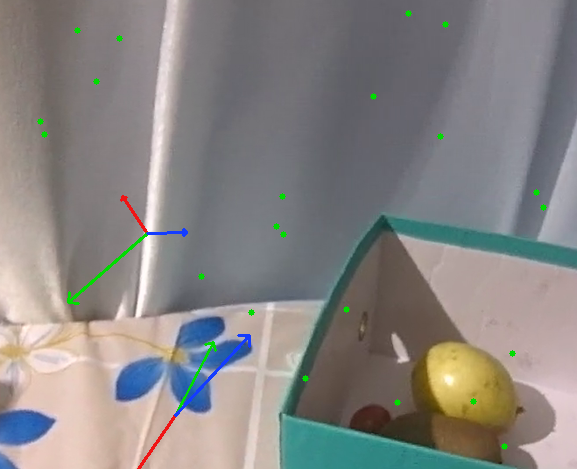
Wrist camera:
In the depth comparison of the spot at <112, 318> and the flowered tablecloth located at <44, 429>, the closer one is the flowered tablecloth located at <44, 429>.
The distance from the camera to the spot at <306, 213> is 502 mm.
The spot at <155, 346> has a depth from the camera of 466 mm.
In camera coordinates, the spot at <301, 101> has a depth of 456 mm.
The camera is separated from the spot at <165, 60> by 402 mm.
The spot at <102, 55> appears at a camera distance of 407 mm.
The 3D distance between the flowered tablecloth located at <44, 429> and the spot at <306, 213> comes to 248 mm.
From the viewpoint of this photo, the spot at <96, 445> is 374 mm away.
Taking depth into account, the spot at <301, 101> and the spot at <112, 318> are 220 mm apart.
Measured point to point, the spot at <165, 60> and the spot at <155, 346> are 202 mm apart.
